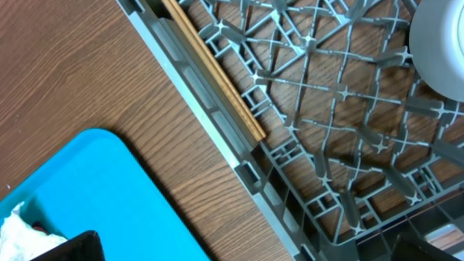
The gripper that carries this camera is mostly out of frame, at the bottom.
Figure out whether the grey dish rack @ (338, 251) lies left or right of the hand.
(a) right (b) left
a
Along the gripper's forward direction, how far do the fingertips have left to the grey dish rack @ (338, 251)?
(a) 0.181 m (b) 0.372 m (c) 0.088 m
a
